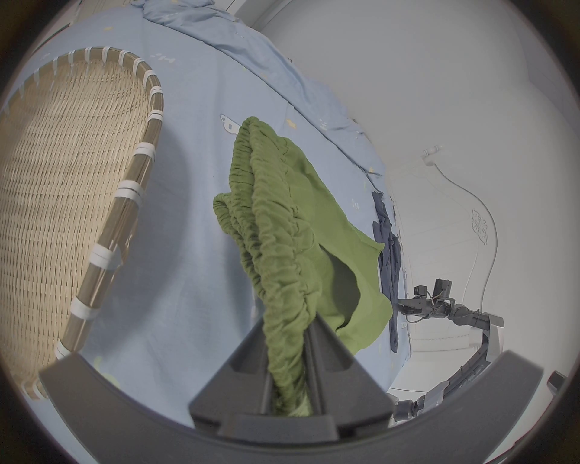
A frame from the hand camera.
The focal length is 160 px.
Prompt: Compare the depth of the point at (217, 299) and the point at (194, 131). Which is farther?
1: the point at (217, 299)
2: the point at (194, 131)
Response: 2

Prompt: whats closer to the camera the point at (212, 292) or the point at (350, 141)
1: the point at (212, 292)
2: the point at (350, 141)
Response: 1

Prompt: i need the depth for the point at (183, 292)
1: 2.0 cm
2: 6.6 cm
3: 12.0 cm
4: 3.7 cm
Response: 3

